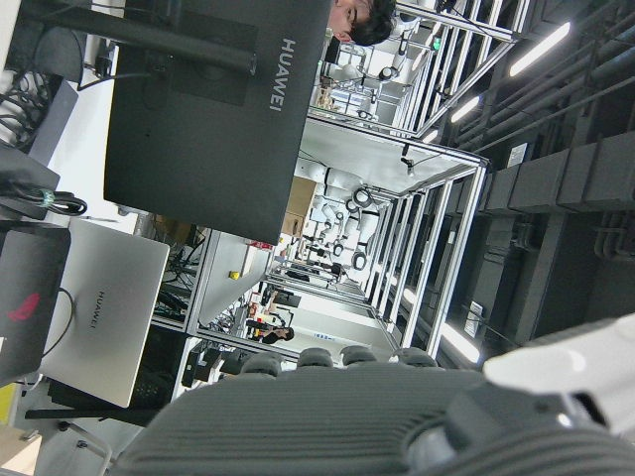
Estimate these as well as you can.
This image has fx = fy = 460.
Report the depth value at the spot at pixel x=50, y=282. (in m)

0.792 m

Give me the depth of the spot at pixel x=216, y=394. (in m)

0.109 m

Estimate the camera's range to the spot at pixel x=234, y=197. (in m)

0.752 m

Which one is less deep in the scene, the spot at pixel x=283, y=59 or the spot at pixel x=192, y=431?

the spot at pixel x=192, y=431

